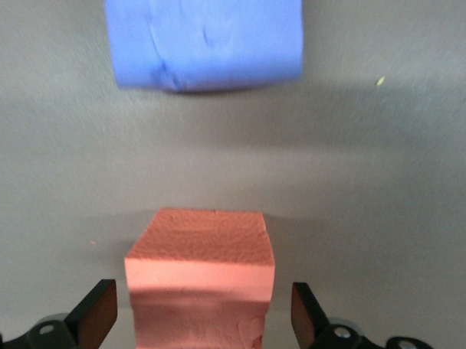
- On the wrist camera, does the arm need to shift up or down to be pointed dead at the orange block @ (198, 291)?
- Nudge it up.
- Point the gripper at the purple cube @ (204, 42): going by the camera picture, up or down?
- Up, in the image.
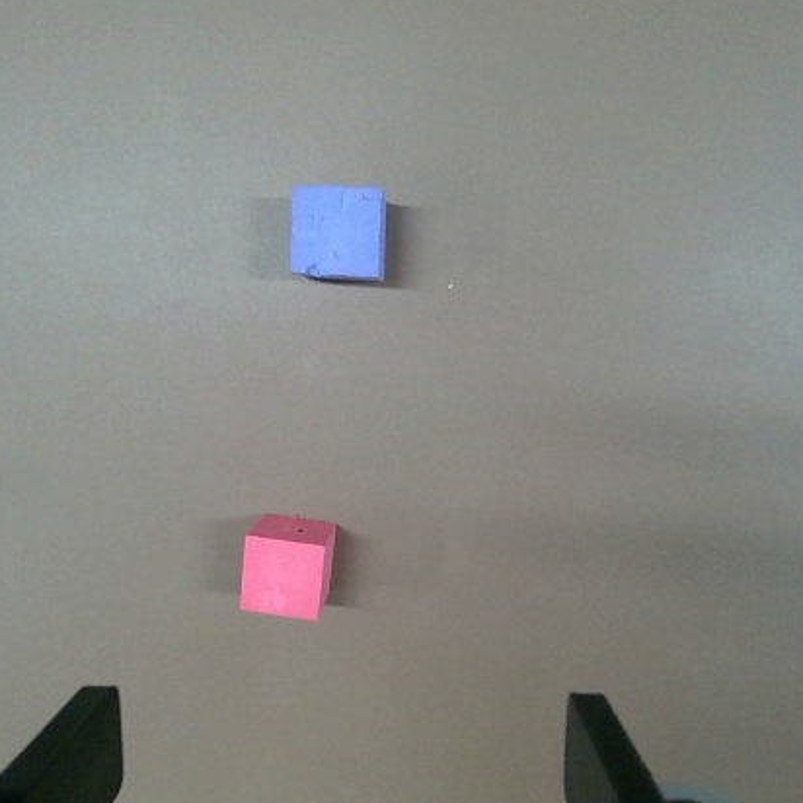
- On the wrist camera, does the arm need to shift up or down to be pointed dead at the purple cube @ (340, 234)?
- Nudge it up.
